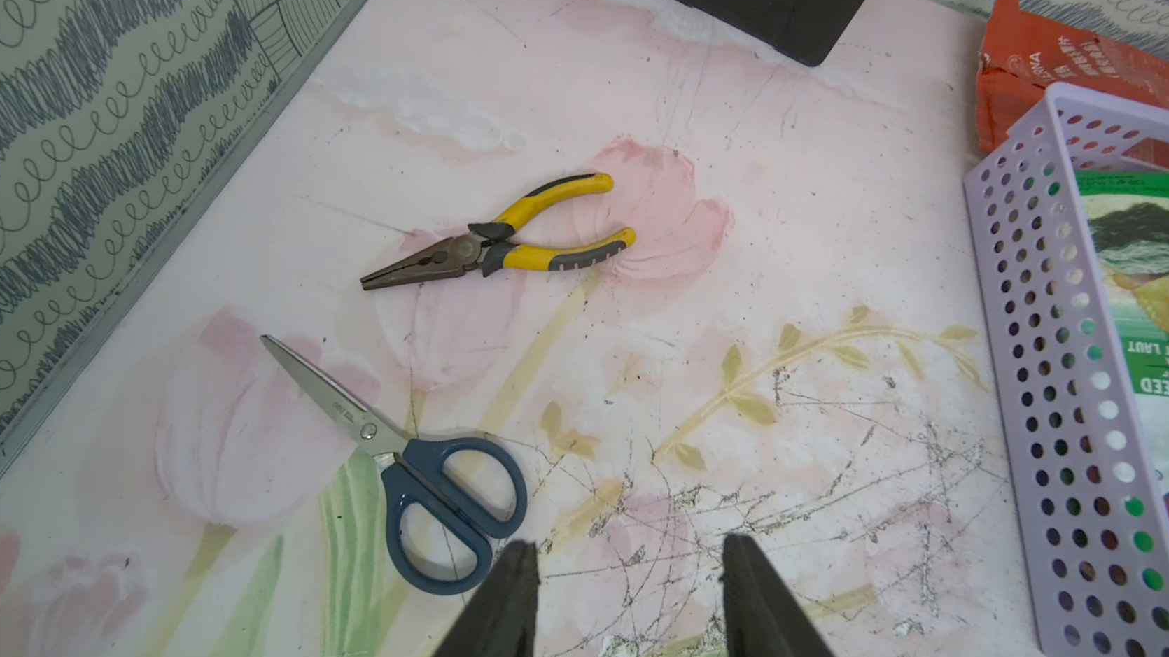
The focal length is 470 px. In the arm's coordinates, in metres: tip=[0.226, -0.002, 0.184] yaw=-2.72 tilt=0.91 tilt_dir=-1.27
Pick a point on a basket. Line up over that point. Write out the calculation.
Basket: pixel (1117, 627)
Going straight down, the gripper lands at: (582, 544)
Gap right in the picture ≈ 0.253 m
Gap up in the picture ≈ -0.034 m
Picture right, in the arm's axes = (cos(yaw), sin(yaw)) = (cos(-2.72), sin(-2.72)) = (-0.912, -0.409)
Picture up, in the arm's axes = (-sin(yaw), cos(yaw)) = (0.409, -0.912)
Move = gap right × picture right + gap up × picture up = 0.253 × (-0.912, -0.409) + (-0.034) × (0.409, -0.912) = (-0.245, -0.072) m
New position = tip + move = (0.226, -0.002) + (-0.245, -0.072) = (-0.019, -0.074) m
Length of the move = √((-0.245)² + (-0.072)²) = 0.255 m
Lined up before moving (within 0.02 m)? 0.255 ≥ 0.02, so no
